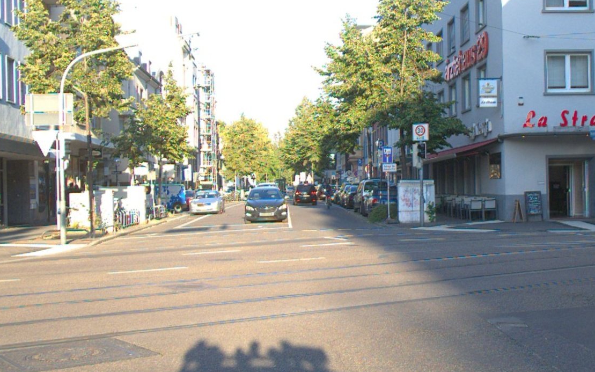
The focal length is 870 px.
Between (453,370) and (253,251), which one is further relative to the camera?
(253,251)

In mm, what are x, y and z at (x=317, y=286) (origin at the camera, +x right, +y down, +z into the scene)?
(300, 1408, 12765)

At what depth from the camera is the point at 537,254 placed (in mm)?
17181

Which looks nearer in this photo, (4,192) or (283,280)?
(283,280)

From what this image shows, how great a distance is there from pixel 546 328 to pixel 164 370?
12.9ft

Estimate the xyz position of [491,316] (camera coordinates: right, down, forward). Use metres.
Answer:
(2.14, 1.37, 9.41)

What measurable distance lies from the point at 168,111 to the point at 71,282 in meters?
39.6

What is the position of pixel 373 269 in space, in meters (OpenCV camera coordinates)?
(1.33, 1.38, 15.05)

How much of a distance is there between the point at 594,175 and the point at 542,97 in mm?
3582

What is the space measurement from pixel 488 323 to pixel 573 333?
96 centimetres

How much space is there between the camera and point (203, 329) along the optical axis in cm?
903

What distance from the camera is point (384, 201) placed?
3954cm

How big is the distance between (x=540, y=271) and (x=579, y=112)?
20.9 meters

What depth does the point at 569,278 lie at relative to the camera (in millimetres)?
12892

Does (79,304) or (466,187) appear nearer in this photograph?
(79,304)

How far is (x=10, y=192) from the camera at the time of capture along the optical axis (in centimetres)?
3923

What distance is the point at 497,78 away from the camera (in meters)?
33.6

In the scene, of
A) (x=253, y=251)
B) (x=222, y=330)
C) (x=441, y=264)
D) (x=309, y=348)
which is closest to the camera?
(x=309, y=348)

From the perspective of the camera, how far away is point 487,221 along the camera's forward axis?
32730 mm

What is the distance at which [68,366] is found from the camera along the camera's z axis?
7.22m

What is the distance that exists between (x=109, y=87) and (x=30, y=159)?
9.29 metres

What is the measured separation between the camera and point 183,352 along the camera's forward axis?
25.5ft

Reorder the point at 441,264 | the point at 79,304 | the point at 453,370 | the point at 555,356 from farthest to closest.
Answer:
the point at 441,264, the point at 79,304, the point at 555,356, the point at 453,370
